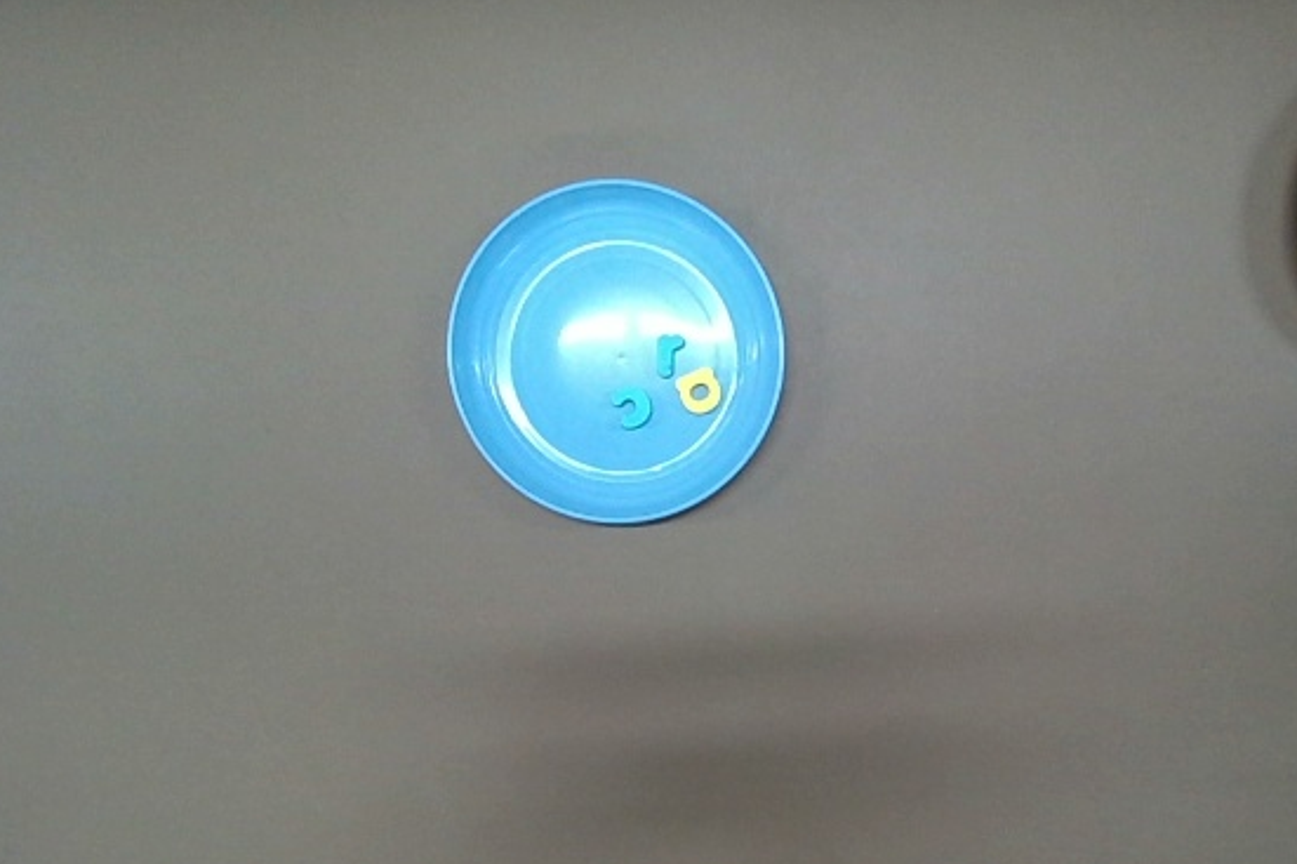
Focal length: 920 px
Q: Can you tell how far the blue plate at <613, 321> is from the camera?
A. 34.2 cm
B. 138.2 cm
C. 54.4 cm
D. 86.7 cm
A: C.
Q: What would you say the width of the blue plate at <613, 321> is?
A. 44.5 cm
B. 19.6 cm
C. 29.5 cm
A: B.
